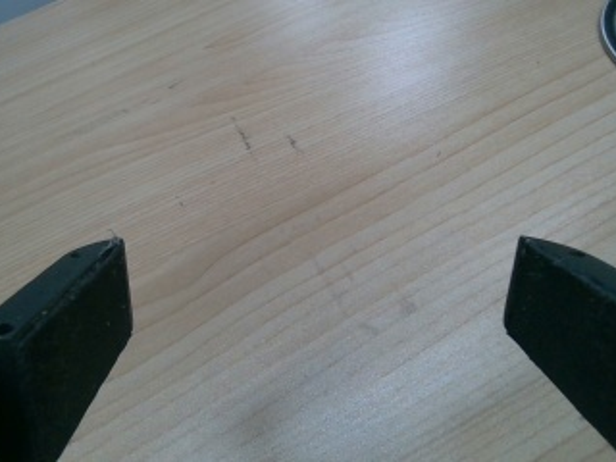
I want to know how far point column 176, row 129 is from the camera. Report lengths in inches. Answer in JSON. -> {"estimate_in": 9.3}
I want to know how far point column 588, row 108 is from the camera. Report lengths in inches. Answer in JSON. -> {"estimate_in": 8.0}
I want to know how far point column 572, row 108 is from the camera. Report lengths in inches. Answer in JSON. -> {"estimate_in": 8.0}
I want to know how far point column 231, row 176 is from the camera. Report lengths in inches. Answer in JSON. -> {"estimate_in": 8.3}
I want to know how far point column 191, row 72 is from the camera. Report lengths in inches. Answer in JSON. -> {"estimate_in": 10.4}
